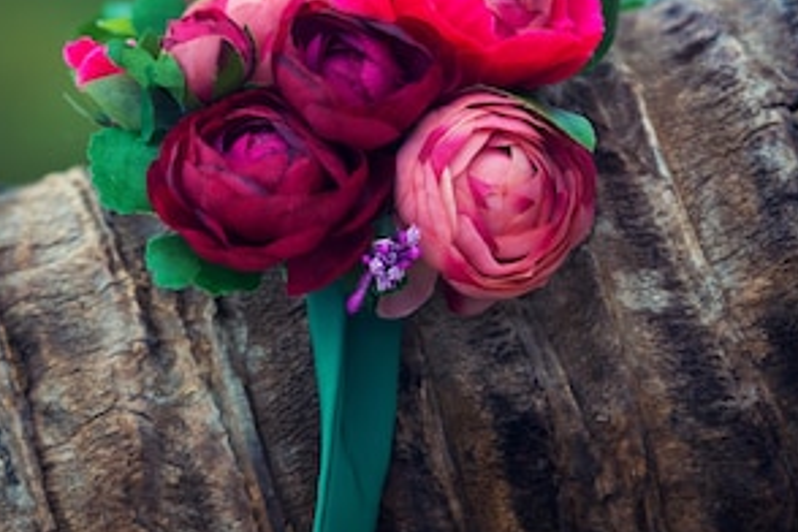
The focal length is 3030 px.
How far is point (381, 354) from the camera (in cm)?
70.0
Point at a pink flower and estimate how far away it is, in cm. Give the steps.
Pixel: (267, 191)
Edges: (158, 153), (370, 226)
Size in the image = √((370 − 158)² + (226 − 153)²) = 224 px
Actual size ≈ 5.1 cm
Distance from the camera = focal length × actual size ÷ size in the image = 3030 × 5.1 ÷ 224 = 69.0 cm
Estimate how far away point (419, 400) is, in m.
0.705
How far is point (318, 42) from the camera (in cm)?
69.5
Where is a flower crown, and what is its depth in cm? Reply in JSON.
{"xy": [365, 80], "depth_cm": 69.1}
